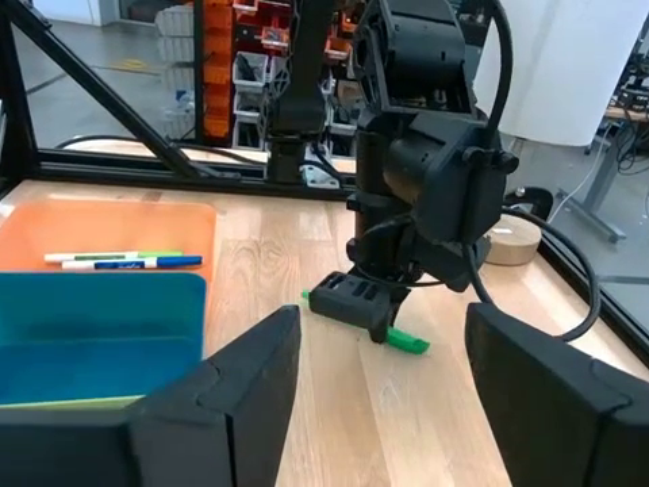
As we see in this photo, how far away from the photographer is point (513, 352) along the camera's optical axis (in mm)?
80

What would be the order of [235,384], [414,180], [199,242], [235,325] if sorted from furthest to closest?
[199,242] → [235,325] → [414,180] → [235,384]

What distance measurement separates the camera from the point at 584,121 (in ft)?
1.54

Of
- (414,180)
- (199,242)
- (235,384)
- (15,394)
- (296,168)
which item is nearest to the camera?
(235,384)

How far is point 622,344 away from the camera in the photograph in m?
0.46

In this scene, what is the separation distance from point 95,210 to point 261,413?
0.51 meters

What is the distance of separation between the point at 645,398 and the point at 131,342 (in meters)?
0.38

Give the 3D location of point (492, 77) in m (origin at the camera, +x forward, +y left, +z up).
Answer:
(0.491, -0.193, 0.189)

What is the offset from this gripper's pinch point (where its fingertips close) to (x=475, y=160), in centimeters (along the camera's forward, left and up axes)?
(14.6, -7.5, 6.8)

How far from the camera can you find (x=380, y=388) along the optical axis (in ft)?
1.21

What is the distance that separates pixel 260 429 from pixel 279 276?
41.9 cm

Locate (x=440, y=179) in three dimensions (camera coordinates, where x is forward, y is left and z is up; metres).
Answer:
(0.251, -0.067, 0.037)

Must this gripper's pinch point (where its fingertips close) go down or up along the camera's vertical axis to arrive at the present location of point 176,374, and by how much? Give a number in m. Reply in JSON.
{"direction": "down", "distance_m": 0.086}

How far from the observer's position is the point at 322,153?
776 mm

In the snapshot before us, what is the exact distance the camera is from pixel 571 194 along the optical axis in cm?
298.7

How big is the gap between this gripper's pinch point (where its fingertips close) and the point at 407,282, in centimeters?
26.7

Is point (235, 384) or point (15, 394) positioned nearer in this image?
point (235, 384)

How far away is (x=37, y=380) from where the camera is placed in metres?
0.33

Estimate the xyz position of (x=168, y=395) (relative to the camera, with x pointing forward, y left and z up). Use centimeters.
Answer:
(6.2, 2.2, -2.2)

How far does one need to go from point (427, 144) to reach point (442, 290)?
27.5 cm

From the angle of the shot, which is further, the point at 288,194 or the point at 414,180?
the point at 288,194

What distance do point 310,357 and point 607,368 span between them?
1.104 ft

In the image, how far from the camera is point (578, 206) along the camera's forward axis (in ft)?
9.28

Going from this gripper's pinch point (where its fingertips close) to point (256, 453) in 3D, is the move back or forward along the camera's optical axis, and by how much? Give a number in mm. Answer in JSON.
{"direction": "back", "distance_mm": 38}

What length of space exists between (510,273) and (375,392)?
0.939ft

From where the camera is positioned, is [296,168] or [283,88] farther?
[296,168]

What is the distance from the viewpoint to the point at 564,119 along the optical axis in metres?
0.46
